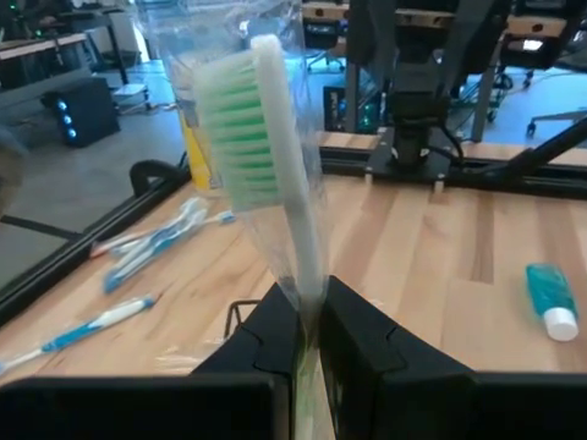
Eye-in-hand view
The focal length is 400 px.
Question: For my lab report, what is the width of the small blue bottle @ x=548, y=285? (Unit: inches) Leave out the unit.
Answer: 1.5

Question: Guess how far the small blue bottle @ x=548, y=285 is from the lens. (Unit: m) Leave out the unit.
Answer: 0.382

